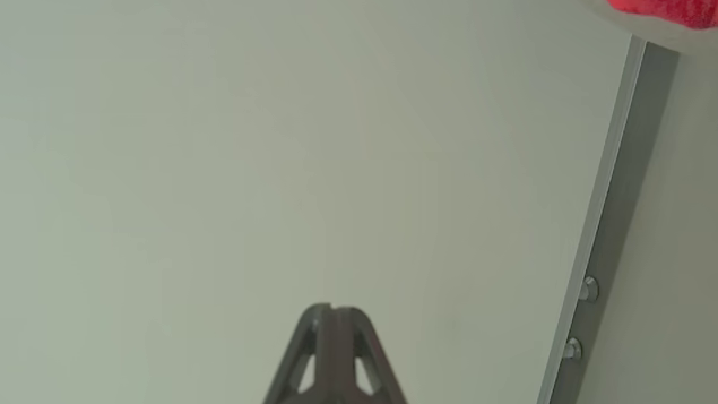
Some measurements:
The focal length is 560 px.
The camera sees the surface at <75, 335> at a depth of 0.67 m.
The range from the camera to the surface at <595, 174> is 0.71 m.
The surface at <178, 56> sits 0.59 m from the camera.
